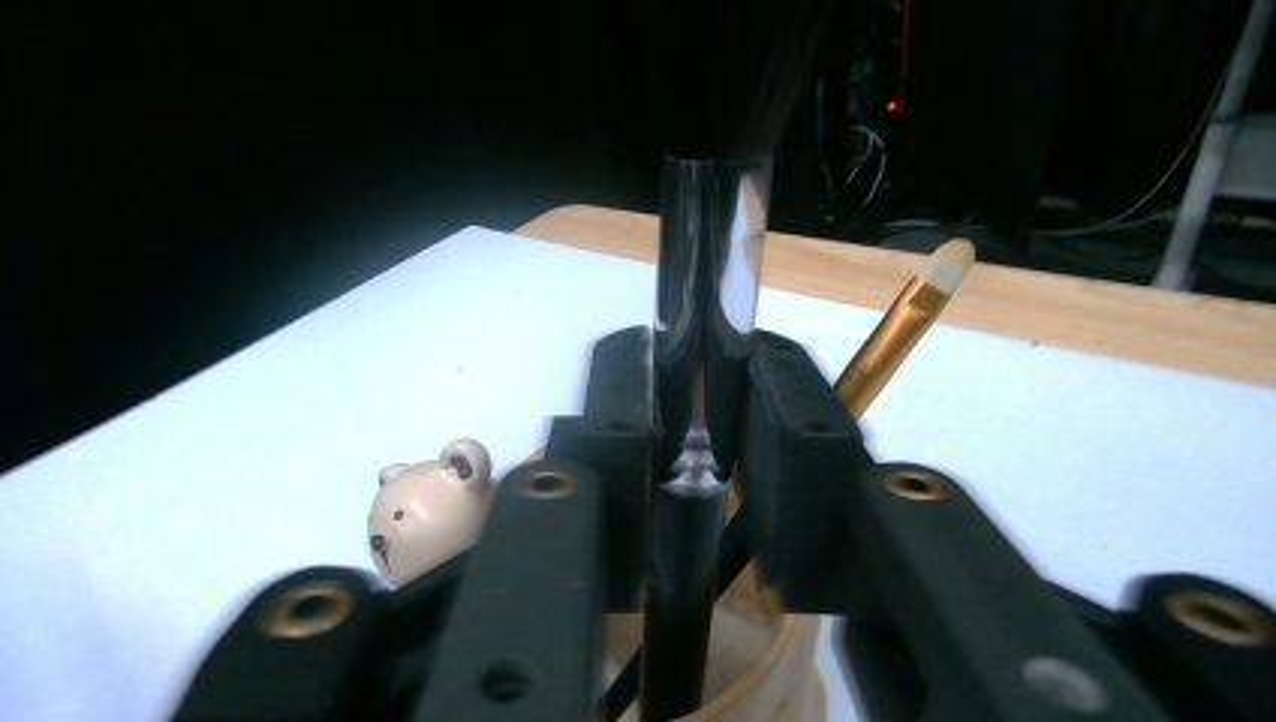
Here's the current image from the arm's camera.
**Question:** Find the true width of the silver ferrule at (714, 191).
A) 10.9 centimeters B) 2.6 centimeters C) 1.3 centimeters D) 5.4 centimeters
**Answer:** C

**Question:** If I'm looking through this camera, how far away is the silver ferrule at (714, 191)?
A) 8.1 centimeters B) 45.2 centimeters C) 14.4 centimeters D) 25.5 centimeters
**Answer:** A

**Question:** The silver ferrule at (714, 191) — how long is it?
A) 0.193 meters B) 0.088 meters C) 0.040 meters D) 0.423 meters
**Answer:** C

